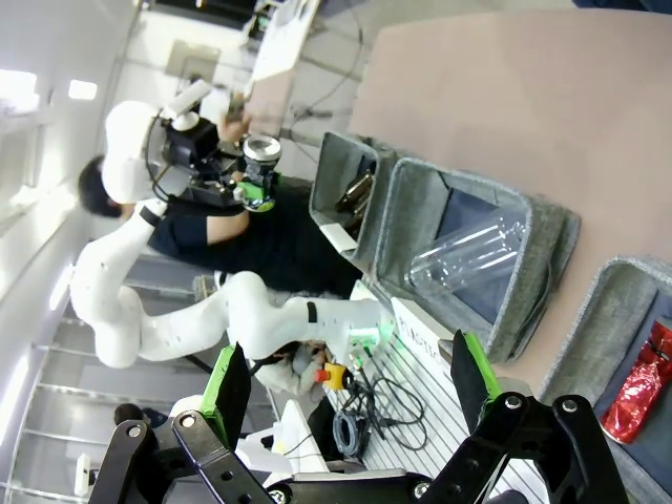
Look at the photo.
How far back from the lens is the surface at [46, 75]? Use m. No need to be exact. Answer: 2.39 metres
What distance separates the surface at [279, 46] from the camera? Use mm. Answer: 1967 millimetres
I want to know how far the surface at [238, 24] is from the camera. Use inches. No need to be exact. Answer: 200 inches
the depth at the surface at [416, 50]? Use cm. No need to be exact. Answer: 76 centimetres
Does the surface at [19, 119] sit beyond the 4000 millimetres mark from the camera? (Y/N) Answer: N
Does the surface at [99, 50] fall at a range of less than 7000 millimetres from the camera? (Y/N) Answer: Y
